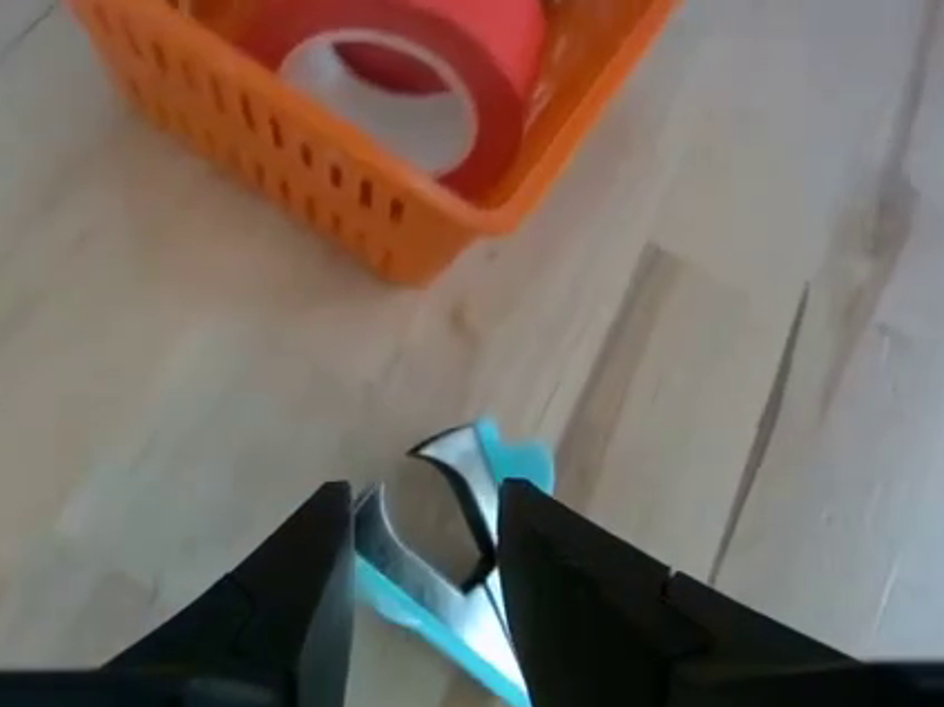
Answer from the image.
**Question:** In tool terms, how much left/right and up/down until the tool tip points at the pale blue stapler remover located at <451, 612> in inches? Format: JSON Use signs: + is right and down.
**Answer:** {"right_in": 0.2, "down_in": 1.2}

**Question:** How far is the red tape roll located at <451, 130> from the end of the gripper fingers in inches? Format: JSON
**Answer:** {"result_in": 3.1}

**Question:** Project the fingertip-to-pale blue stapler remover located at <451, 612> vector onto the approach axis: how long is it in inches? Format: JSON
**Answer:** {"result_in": 0.7}

